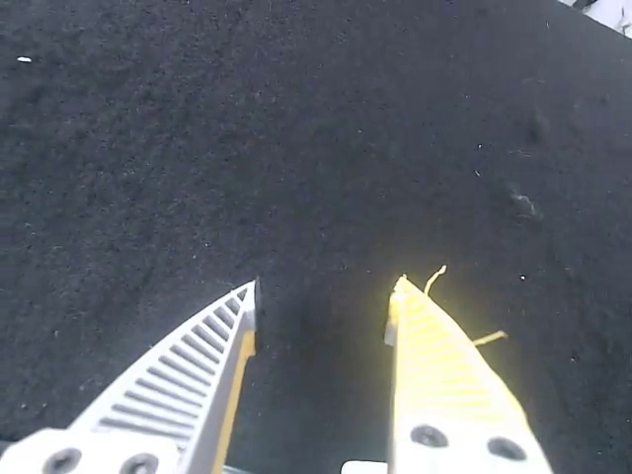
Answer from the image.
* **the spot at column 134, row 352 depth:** 7 inches
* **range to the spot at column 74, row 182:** 7 inches
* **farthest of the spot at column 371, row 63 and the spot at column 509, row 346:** the spot at column 371, row 63
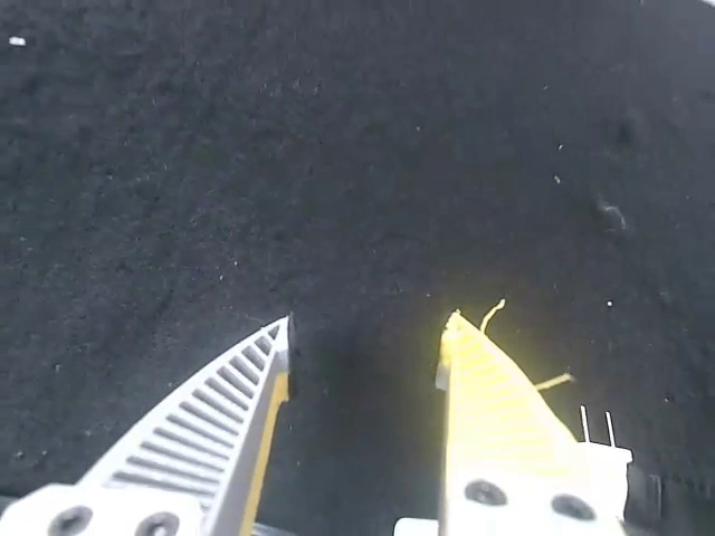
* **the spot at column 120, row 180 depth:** 7 inches
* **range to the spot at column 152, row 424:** 4 inches
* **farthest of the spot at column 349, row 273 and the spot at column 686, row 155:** the spot at column 686, row 155
